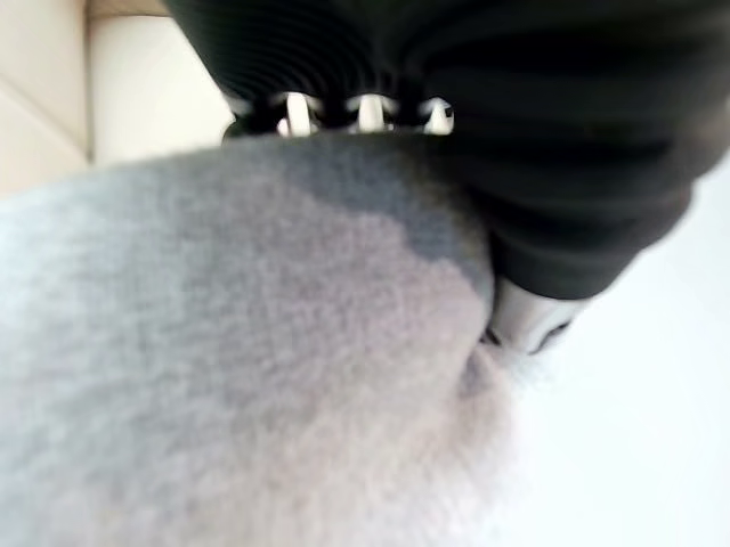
**Question:** So how far away from us is the point at (374, 310) in this picture? Round it.
**Answer:** about 7 cm

**Question:** How far is the point at (491, 397) from me, looking through this camera? Round it.
**Answer:** about 9 cm

**Question:** What's the distance from my viewpoint to the point at (527, 285)? Round it.
**Answer:** about 8 cm

**Question:** In this photo, does the point at (237, 32) lie less than 3.4 cm from the point the shot was taken from? Reply YES or NO.
**Answer:** NO

**Question:** What's the distance between the point at (282, 499) and the point at (237, 32)? Round it.
**Answer:** about 9 cm

**Question:** Work out how far the point at (118, 168) is from the camera's viewpoint. Round it.
**Answer:** about 7 cm

**Question:** Estimate how far the point at (176, 288) lies from the point at (491, 397) in the physical scene. Round it.
**Answer:** about 8 cm

